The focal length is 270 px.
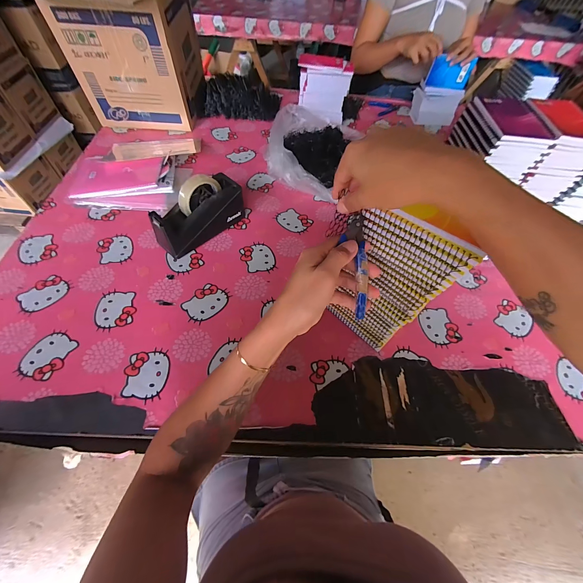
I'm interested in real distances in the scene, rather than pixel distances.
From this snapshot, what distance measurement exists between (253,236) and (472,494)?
55.82 inches

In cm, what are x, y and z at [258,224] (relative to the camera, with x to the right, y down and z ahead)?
(-8.4, -16.9, 66.8)

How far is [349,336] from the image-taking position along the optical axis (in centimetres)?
51.5

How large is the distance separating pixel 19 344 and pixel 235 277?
0.399m

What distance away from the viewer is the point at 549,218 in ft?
0.613

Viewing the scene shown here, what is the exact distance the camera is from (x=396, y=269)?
0.349 m

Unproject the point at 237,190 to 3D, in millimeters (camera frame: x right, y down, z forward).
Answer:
(-120, -226, 600)

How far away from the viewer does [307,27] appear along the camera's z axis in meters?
1.620

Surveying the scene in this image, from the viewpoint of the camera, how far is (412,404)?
0.458m

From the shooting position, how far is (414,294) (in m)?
0.352

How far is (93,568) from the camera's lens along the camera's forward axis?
0.720 ft

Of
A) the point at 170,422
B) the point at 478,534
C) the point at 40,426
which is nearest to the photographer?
the point at 170,422

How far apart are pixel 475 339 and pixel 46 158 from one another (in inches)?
101.43

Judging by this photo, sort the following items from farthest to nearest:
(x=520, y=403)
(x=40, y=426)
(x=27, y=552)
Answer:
1. (x=27, y=552)
2. (x=520, y=403)
3. (x=40, y=426)

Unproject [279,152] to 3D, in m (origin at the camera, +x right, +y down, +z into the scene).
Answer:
(-0.033, -0.369, 0.708)

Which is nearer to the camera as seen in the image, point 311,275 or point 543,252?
point 543,252

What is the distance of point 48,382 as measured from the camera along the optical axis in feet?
1.455

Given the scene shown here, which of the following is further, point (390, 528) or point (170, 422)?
point (170, 422)

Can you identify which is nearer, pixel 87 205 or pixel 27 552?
pixel 87 205

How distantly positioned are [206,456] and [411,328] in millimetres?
424

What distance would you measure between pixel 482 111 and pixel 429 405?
0.500m

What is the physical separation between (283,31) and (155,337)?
2.053 m

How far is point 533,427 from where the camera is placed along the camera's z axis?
1.487ft
